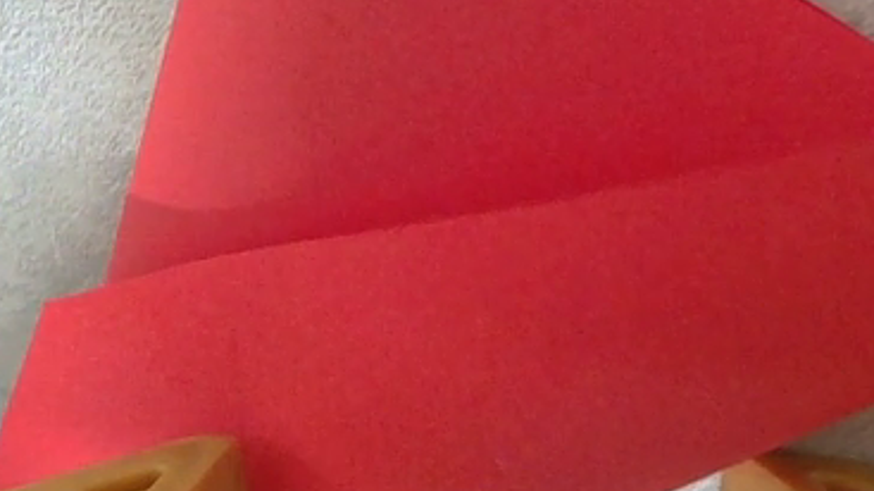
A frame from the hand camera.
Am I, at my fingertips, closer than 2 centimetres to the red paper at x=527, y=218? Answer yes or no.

No

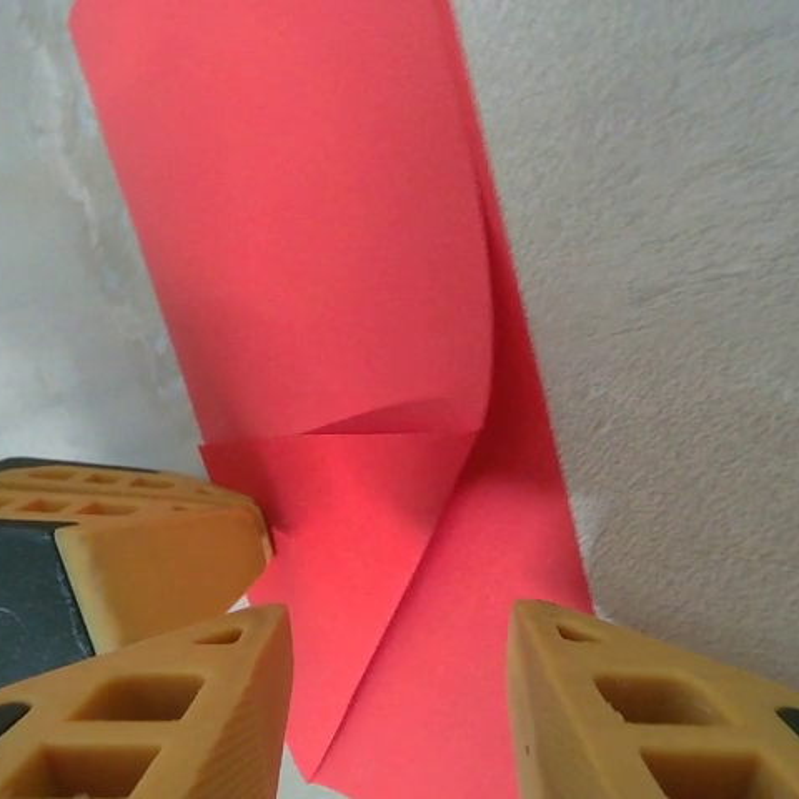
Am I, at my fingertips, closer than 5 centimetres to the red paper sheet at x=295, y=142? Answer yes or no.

No

